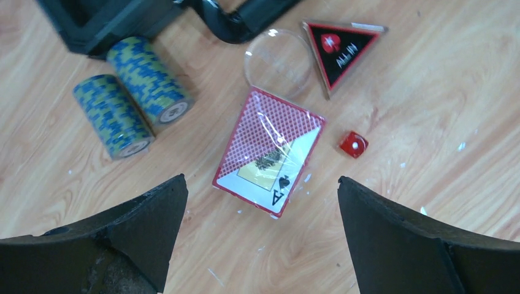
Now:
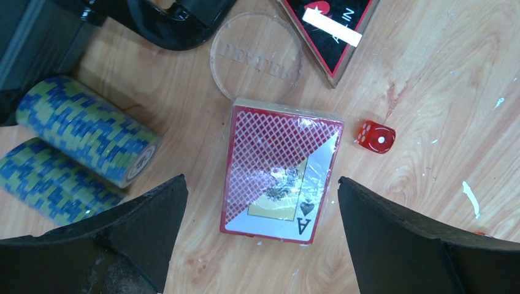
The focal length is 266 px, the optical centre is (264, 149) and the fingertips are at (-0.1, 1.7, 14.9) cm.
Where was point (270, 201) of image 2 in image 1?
[257, 168]
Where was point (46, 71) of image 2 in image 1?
[137, 32]
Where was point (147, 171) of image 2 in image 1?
[174, 125]
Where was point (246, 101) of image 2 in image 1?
[262, 88]
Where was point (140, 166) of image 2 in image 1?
[171, 116]
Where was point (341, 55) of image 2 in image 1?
[339, 76]
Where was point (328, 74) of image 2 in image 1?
[328, 88]
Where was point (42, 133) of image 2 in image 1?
[119, 69]
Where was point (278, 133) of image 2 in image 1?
[276, 114]
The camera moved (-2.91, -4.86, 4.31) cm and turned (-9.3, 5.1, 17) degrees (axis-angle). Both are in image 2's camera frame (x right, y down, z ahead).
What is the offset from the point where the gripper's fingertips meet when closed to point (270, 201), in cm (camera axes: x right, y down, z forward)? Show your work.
Match in image 1: (257, 168)
Lens distortion: small
Corrected for the turn = (257, 168) rotated by (9.3, -5.1, -17) degrees = (233, 130)
Disparity in y = 130 - 201 = -71 px
Pixels from centre = 130 - 149 = -19 px
Depth = (focal length * move down - pixels from centre * move ahead) / disparity = (266 * (-4.86) - (-19) * 4.31) / (-71) = (-1292.76 - (-81.89)) / (-71) = -1210.87 / (-71) = 17.1 cm
Right of the camera = (x - centre x) * depth / focal length = (270 - 264) * 17.1 / 266 = 0.4 cm
Down from the camera = (y - centre y) * depth / focal length = (201 - 149) * 17.1 / 266 = 3.3 cm
Offset = (right, down, depth) - fingertips = (0.4, 3.3, 17.1) - (-0.1, 1.7, 14.9) = (0.5, 1.6, 2.2) cm
Is that point where the fingertips would close? no
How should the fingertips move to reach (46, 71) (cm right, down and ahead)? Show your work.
Match in image 1: (137, 32)
Lens distortion: small
Corrected for the turn = (137, 32) rotated by (9.3, -5.1, -17) degrees = (55, 22)
Disparity in y = 22 - 71 = -49 px
Pixels from centre = 22 - 149 = -127 px
Depth = (focal length * move down - pixels from centre * move ahead) / disparity = (266 * (-4.86) - (-127) * 4.31) / (-49) = (-1292.76 - (-547.37)) / (-49) = -745.39 / (-49) = 15.2 cm
Right of the camera = (x - centre x) * depth / focal length = (46 - 264) * 15.2 / 266 = -12.5 cm
Down from the camera = (y - centre y) * depth / focal length = (71 - 149) * 15.2 / 266 = -4.5 cm
Offset = (right, down, depth) - fingertips = (-12.5, -4.5, 15.2) - (-0.1, 1.7, 14.9) = (-12.4, -6.2, 0.3) cm
Is that point where the fingertips would close? no
